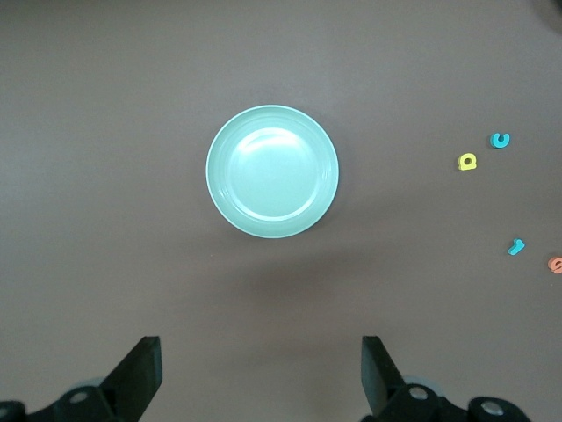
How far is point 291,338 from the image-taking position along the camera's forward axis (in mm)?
581

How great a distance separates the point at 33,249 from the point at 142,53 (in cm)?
36.8

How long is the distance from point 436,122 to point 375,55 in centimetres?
13.6

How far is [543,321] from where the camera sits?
1.848 ft

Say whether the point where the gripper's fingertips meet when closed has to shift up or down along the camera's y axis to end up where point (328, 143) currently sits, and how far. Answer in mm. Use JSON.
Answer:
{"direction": "up", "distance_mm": 167}

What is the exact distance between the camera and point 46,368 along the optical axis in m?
0.603

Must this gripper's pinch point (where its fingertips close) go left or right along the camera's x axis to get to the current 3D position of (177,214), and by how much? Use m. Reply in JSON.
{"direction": "left", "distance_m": 0.160}

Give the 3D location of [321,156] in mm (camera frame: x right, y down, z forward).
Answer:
(58, -88, 516)

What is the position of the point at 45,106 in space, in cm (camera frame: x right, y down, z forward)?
(-36.8, -16.6, 52.0)

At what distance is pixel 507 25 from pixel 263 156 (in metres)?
0.398

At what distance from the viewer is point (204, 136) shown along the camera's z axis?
0.523 m

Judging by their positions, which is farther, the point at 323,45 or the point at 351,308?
the point at 351,308

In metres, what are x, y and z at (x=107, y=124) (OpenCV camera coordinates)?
(-0.272, -0.140, 0.522)

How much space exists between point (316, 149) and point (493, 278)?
0.359m

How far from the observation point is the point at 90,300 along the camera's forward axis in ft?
1.893

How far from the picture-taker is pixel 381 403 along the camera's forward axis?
4.74 inches

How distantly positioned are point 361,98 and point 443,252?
0.277 meters

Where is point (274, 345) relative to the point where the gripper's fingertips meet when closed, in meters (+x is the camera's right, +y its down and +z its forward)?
(-0.006, 0.162, 0.420)

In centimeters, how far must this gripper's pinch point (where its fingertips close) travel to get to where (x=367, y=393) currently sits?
5.2

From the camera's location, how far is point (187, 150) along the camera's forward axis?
1.730 feet

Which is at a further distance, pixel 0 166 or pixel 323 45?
pixel 0 166

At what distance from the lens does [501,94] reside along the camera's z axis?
1.648ft

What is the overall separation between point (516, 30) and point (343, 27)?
0.815 ft

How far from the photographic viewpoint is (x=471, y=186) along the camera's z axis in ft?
1.731
